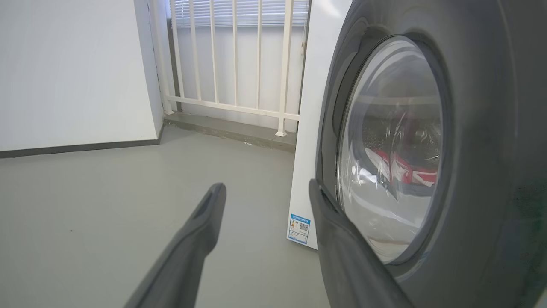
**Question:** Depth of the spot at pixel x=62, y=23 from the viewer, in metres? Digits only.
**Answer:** 1.046

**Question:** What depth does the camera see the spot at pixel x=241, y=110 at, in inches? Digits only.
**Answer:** 56.5

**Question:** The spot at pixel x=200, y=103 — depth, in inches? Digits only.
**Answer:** 62.2

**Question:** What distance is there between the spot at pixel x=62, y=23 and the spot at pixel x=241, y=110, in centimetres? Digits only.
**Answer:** 106.8

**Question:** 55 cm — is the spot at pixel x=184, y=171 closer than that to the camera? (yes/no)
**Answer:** no

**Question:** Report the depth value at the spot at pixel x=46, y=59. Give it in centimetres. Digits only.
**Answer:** 109.2

